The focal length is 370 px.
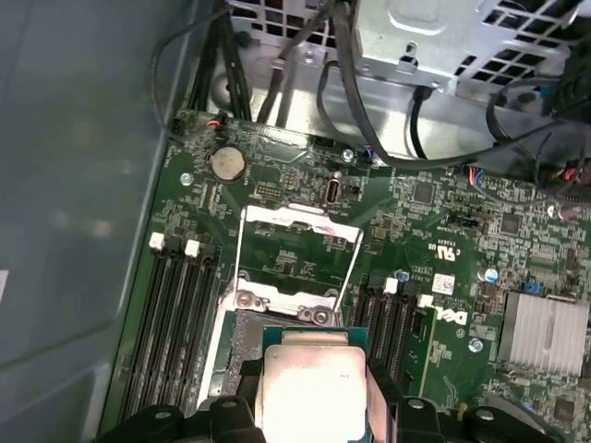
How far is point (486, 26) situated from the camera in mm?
193

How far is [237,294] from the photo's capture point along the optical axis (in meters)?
0.215

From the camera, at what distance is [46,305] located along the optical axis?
0.465ft

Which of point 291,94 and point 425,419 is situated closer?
point 425,419

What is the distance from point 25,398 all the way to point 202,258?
101 mm

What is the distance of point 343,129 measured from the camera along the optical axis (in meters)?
0.246

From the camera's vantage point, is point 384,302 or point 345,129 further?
point 345,129

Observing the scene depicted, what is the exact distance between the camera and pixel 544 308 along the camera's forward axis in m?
0.219

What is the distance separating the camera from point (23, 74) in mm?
98

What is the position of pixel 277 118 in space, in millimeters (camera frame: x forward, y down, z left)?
(246, -72, 11)

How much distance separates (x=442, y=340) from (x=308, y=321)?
8.4 centimetres

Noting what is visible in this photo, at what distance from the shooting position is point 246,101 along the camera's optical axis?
0.242 m

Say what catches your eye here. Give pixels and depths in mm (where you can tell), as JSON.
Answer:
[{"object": "metal load plate", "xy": [297, 242], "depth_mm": 225}, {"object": "green motherboard", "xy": [443, 222], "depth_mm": 229}, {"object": "cpu", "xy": [309, 382], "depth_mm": 150}, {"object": "socket", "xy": [242, 354]}]

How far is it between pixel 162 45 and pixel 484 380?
0.267 m

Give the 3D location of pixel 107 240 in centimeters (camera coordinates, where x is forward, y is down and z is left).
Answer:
(18.1, 0.7, 9.3)

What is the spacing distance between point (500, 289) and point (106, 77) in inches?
9.49

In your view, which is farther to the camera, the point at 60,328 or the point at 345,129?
the point at 345,129

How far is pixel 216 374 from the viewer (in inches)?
8.50
